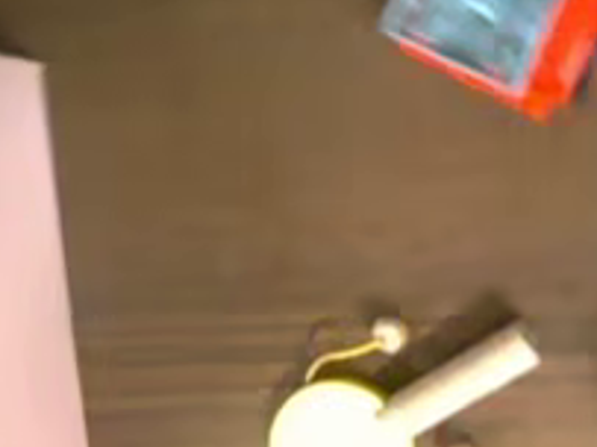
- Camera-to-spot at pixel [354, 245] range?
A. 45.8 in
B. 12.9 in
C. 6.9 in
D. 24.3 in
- B.
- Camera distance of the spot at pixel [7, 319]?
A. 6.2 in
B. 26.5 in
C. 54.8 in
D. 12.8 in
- D.
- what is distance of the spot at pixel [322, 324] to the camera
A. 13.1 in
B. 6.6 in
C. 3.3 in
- A.
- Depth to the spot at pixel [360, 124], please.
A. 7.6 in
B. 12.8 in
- B.
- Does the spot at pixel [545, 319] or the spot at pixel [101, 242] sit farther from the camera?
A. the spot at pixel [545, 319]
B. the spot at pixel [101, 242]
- B.
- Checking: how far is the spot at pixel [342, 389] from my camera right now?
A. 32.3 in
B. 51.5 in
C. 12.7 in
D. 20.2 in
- C.
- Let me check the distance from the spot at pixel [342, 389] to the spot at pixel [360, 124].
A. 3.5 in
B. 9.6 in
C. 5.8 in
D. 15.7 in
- A.
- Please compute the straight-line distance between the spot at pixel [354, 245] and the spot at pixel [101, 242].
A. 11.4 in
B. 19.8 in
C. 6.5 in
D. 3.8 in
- D.
